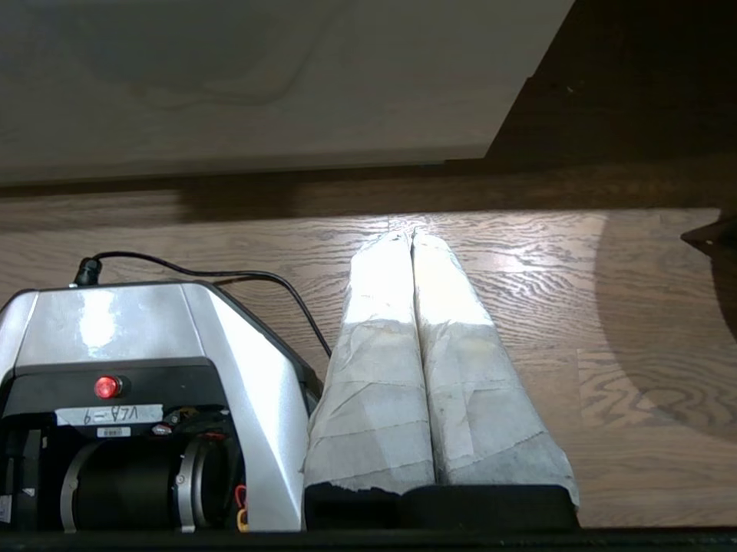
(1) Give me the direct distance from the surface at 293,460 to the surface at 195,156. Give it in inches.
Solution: 19.2 inches
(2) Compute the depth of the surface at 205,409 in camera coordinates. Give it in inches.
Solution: 23.3 inches
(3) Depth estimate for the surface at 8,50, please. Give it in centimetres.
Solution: 48.8 centimetres
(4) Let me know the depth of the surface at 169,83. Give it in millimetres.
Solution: 566 millimetres
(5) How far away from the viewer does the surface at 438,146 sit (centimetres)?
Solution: 76.9 centimetres
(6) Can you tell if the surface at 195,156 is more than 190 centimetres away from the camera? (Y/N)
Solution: N
